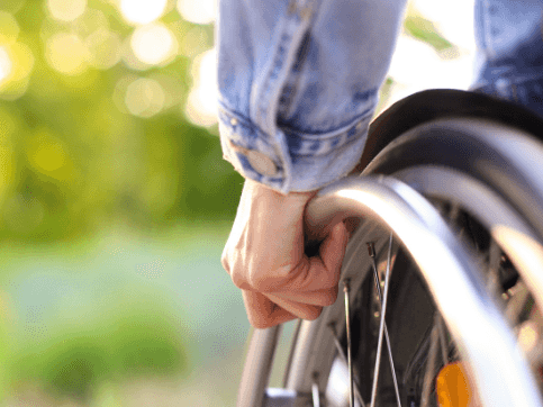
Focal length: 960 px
How far is the jacket cuff at (x=291, y=153) from where the picture was taken, in centimeters? Roughly is fine. Tell me briefly.
72 centimetres.

